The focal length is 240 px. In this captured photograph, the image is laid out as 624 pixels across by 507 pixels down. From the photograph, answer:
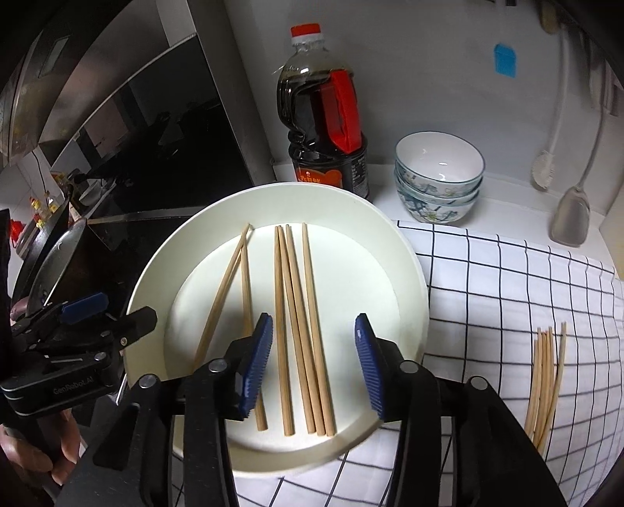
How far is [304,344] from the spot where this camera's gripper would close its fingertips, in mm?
84

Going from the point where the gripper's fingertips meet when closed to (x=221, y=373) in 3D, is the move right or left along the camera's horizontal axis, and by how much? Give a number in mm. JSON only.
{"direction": "left", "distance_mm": 32}

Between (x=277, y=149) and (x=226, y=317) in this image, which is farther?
(x=277, y=149)

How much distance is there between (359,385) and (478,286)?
177 mm

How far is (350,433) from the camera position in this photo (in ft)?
0.448

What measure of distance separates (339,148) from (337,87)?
2.93 inches

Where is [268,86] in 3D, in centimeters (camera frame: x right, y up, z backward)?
(-6.8, 26.7, -28.0)

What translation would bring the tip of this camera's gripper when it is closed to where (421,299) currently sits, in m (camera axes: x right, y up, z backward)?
(0.075, 0.013, -0.028)

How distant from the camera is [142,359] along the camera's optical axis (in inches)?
7.36

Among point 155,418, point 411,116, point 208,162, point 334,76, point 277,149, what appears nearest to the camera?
point 155,418

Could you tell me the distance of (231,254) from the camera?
29.3 cm

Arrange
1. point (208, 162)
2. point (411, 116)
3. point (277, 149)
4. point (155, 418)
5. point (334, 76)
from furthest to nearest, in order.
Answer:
point (277, 149)
point (208, 162)
point (411, 116)
point (334, 76)
point (155, 418)

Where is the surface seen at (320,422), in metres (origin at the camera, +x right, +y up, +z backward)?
(0.006, -0.126, -0.164)

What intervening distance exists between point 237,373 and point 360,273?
0.189 m

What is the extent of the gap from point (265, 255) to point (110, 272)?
0.248 m

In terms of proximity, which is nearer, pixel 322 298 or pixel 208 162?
pixel 322 298

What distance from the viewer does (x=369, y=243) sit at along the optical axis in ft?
0.812

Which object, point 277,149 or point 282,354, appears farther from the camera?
point 277,149

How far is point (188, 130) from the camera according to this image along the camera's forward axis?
27.4cm

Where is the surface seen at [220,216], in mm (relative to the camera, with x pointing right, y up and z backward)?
(-117, 62, -282)

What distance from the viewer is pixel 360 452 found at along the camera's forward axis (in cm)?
16.1

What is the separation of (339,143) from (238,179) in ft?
0.564

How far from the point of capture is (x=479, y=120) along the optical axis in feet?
0.765

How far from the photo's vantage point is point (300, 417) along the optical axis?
172 mm

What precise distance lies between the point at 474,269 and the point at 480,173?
112mm

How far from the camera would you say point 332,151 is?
25.1 centimetres

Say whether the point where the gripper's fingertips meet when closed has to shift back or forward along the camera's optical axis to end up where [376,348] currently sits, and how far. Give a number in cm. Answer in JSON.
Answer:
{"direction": "back", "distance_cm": 4.0}
